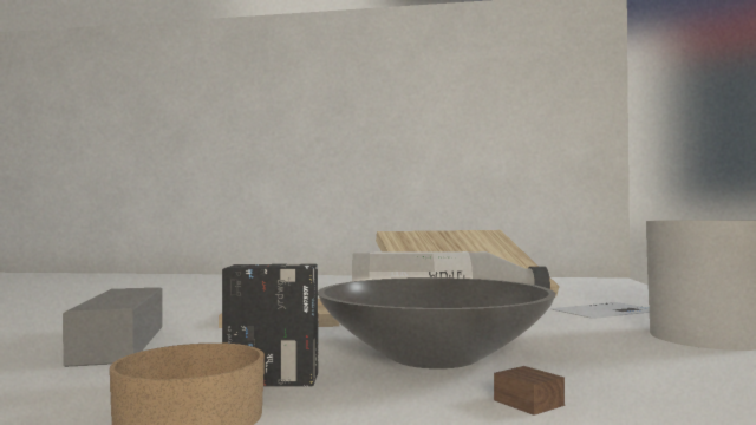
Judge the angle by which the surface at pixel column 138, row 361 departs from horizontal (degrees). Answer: 88
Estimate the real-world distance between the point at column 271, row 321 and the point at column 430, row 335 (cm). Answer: 8
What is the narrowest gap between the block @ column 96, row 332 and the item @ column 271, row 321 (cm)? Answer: 7
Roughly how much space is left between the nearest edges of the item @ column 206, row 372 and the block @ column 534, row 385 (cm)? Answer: 11
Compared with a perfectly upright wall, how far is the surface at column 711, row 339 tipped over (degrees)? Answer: 2
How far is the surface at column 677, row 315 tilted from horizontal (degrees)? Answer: 88
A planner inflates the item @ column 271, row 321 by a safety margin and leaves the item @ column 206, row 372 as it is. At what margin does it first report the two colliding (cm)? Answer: 1
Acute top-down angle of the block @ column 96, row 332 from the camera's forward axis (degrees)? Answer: 13
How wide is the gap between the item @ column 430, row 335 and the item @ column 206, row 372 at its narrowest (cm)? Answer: 5
